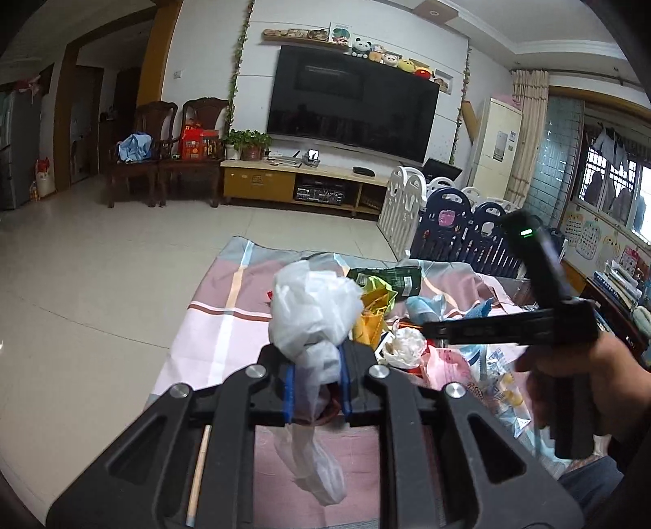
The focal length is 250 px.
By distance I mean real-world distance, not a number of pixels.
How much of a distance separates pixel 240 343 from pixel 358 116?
2.49 m

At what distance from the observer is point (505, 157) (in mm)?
1961

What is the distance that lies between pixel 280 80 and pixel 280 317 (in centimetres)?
257.4

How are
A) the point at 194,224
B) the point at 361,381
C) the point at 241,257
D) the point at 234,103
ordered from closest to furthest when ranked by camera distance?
1. the point at 361,381
2. the point at 241,257
3. the point at 194,224
4. the point at 234,103

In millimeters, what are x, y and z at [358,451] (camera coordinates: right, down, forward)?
(41, 185, 190)

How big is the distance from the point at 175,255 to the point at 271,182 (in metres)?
1.05

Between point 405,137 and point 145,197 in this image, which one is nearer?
point 145,197

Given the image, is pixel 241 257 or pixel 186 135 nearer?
pixel 241 257

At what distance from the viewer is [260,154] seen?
206.1 cm

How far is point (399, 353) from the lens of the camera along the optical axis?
0.26 metres

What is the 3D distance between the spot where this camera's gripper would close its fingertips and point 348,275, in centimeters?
27.8

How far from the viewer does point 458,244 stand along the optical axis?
149.3 cm

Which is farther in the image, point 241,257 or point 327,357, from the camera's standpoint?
point 241,257

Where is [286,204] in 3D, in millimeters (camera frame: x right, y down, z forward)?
(-265, -523, 2232)

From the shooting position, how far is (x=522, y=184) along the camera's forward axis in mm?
2069

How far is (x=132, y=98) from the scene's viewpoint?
6.608ft

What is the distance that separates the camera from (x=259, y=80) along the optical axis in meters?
1.93

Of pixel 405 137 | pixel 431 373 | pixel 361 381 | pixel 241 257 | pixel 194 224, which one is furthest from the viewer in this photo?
pixel 405 137

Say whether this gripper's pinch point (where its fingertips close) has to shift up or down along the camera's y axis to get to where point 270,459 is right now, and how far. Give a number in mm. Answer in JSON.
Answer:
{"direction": "down", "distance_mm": 144}

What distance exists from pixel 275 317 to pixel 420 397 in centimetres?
6.1

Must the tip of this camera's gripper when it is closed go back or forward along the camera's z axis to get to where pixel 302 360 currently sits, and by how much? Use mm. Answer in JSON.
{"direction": "back", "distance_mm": 45}

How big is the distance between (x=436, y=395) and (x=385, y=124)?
268.3 centimetres

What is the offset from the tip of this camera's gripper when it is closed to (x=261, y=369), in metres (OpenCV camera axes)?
(-0.018, 0.002, -0.052)

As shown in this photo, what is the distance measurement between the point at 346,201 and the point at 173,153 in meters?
1.71

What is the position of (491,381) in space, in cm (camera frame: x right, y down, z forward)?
(20.7, 14.1, 21.7)

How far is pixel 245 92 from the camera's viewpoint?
197.3cm

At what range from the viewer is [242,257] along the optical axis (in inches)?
18.34
